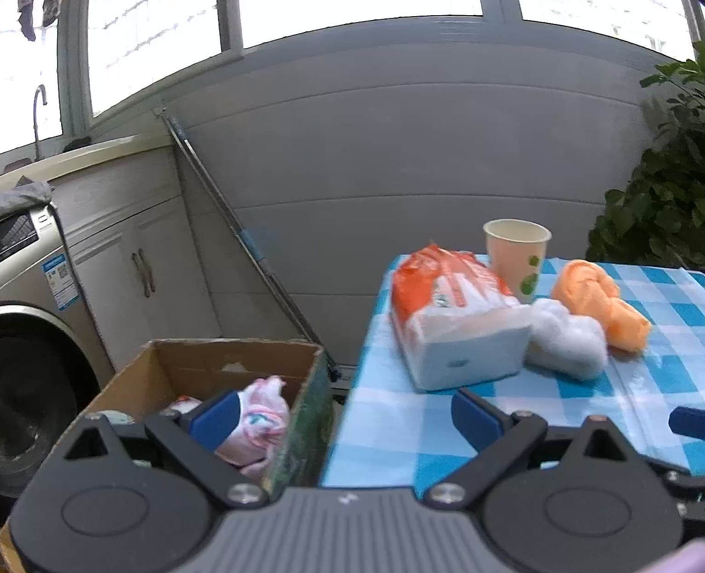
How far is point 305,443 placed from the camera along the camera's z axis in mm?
223

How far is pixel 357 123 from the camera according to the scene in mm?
800

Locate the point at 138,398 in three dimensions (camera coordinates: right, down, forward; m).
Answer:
(-0.224, 0.113, 0.297)

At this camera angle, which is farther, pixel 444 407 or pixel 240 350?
pixel 240 350

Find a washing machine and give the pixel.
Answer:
[23, 340]

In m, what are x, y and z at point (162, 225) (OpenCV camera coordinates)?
(-0.567, -0.193, 0.914)

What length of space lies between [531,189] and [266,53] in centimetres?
77.8

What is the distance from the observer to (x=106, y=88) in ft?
2.99

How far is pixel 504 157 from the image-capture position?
0.75m

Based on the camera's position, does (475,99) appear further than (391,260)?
No

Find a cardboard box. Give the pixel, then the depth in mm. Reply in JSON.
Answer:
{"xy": [202, 363], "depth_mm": 331}

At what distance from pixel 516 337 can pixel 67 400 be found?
78.6 centimetres

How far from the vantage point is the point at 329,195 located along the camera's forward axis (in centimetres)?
90.3

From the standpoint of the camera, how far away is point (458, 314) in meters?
0.23

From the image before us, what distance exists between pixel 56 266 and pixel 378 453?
26.61 inches

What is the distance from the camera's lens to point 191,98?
33.56 inches

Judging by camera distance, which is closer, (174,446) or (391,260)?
(174,446)

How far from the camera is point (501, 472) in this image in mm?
64

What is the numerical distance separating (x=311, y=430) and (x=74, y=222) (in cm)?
75.3

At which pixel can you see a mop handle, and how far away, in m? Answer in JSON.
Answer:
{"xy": [248, 248], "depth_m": 0.964}
